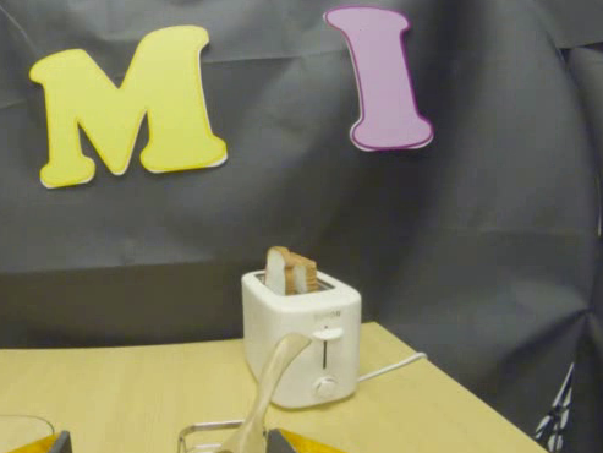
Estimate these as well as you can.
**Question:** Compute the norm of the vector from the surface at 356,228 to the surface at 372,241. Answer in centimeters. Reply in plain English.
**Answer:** That's roughly 4.1 centimeters.

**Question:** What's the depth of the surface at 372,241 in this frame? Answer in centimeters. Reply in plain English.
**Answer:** Around 71.5 centimeters.

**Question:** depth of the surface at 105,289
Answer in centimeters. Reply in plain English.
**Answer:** That's 64.9 centimeters.

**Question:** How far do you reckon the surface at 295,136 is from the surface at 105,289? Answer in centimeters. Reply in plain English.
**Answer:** Roughly 45.0 centimeters in a straight line.

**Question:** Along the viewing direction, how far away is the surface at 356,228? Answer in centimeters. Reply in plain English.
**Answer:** That's 70.4 centimeters.

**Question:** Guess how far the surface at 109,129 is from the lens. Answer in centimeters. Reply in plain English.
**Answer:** It's 64.6 centimeters away.

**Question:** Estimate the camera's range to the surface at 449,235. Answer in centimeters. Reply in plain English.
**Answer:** Close to 71.6 centimeters.

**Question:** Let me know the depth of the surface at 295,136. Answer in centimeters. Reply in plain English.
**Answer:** Close to 65.8 centimeters.

